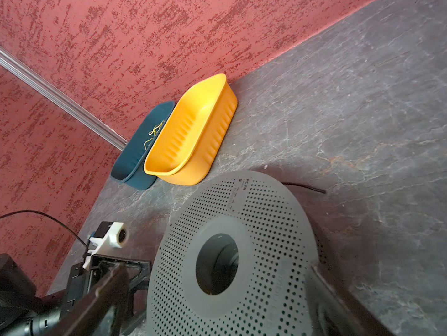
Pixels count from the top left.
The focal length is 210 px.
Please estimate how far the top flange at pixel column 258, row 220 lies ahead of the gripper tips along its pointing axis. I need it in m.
0.089

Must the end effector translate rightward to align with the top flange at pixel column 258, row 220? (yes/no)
Yes.

